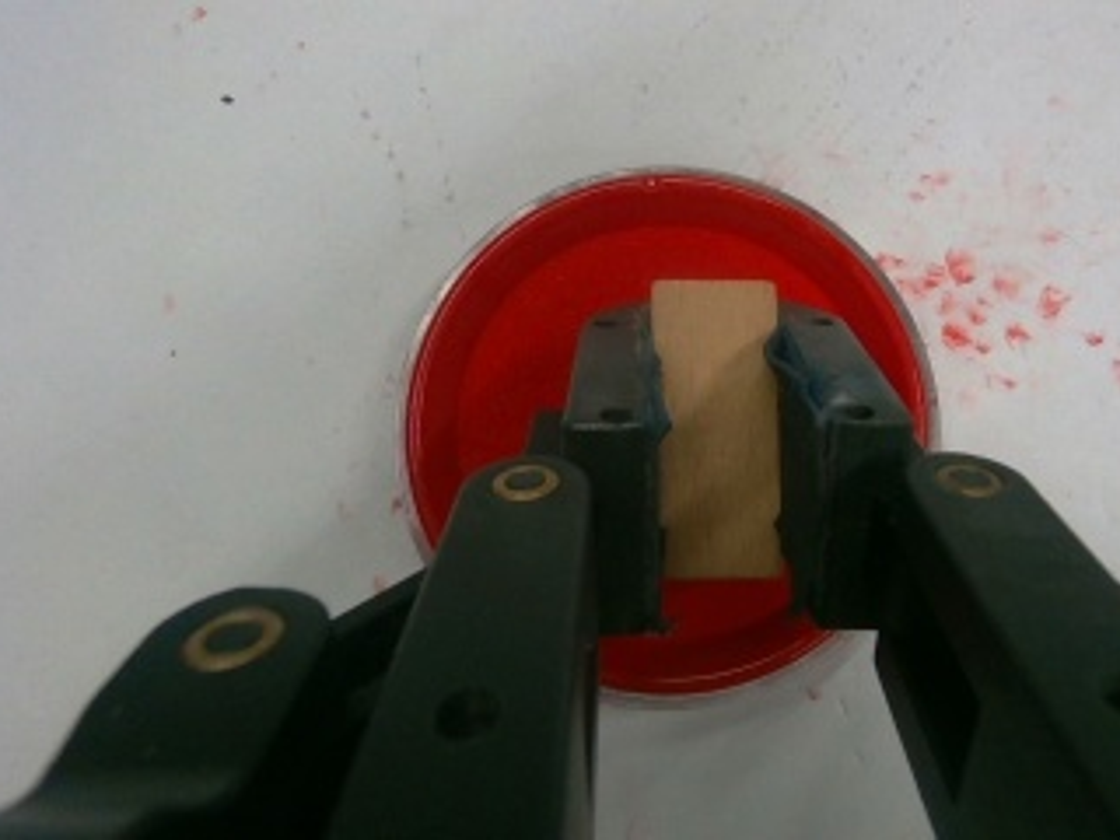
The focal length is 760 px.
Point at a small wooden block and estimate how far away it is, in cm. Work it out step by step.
Location: (712, 313)
Edges: (713, 280), (719, 574)
Size in pixels = sqrt((719 - 713)^2 + (574 - 280)^2) = 294 px
True size: about 3.9 cm
Distance from the camera = focal length * true size / size in pixels = 760 * 3.9 / 294 = 10.1 cm
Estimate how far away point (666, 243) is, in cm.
11.7
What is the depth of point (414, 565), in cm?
12.3
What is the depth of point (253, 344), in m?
0.13
